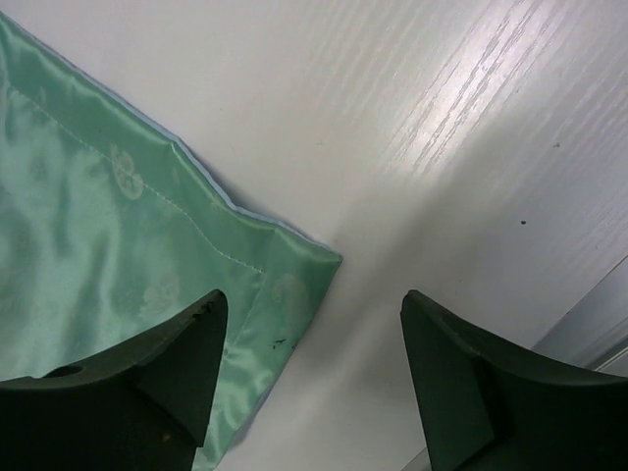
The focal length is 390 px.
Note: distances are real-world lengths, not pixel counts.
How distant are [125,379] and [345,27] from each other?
0.139 meters

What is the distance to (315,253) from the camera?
0.172 meters

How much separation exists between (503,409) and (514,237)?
8.7cm

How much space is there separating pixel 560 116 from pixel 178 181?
16.3 centimetres

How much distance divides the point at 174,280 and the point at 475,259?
0.148m

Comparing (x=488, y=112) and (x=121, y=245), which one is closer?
(x=488, y=112)

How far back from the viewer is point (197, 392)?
4.37 inches

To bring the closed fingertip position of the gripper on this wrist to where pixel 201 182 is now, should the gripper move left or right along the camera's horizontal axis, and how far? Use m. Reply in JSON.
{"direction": "left", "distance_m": 0.054}

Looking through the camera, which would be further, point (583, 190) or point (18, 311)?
point (18, 311)

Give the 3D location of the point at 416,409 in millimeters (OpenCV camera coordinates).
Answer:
(44, 77, 172)

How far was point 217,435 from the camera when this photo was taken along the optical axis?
0.221 meters

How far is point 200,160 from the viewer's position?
186mm

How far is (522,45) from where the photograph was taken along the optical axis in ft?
0.414

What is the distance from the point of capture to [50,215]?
0.235 meters

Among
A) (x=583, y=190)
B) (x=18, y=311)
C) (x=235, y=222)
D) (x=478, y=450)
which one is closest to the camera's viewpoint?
(x=478, y=450)

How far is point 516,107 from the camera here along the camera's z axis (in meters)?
0.131

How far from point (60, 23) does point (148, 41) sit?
6.1 centimetres

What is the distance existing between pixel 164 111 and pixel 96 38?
0.178ft

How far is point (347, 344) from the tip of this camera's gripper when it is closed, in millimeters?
42

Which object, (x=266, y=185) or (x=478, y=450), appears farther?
(x=266, y=185)

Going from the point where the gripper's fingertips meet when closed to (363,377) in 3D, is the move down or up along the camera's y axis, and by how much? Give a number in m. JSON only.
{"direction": "down", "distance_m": 0.041}

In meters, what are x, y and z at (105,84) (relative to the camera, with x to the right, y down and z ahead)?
(-0.111, -0.080, 0.198)

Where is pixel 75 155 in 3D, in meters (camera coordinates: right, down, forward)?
(-0.137, -0.047, 0.215)

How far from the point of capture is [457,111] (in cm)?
13.8

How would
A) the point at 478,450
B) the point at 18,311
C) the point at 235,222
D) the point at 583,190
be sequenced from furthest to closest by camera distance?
the point at 18,311
the point at 235,222
the point at 583,190
the point at 478,450

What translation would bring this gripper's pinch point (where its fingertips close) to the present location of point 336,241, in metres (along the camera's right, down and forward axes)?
(0.010, -0.022, 0.020)

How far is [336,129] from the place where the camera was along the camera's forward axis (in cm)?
15.7
